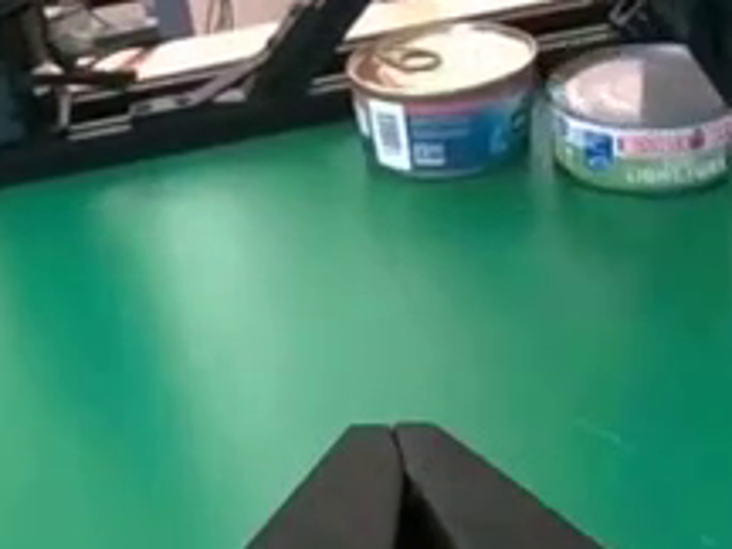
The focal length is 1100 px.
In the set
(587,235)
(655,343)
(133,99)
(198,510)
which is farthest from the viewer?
(133,99)

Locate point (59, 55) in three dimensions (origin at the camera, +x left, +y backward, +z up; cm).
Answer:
(16.0, -56.4, 11.4)

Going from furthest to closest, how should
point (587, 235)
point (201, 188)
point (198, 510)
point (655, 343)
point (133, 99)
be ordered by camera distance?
point (133, 99) > point (201, 188) > point (587, 235) > point (655, 343) > point (198, 510)

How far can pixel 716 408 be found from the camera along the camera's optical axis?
1.146ft

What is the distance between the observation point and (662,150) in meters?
0.459

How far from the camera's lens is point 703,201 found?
46.0 centimetres

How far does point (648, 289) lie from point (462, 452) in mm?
327

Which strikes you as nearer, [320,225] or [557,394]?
[557,394]

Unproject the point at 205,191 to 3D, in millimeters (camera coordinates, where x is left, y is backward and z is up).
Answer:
(77, -520, 39)

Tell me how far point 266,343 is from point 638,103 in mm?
194

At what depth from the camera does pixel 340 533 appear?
0.079 metres

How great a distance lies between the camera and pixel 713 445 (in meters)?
0.334

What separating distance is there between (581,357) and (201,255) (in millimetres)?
171

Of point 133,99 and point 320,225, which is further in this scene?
point 133,99

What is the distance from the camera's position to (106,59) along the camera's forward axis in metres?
0.603

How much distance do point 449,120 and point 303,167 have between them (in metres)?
0.081

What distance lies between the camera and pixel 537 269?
16.90 inches

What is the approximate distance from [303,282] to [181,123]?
0.158m

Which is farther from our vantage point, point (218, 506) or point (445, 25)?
point (445, 25)

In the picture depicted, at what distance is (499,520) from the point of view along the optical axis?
82mm

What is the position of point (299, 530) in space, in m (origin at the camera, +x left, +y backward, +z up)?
(0.005, -0.080, -0.019)

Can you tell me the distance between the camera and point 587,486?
0.325 metres

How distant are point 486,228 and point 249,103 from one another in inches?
6.42
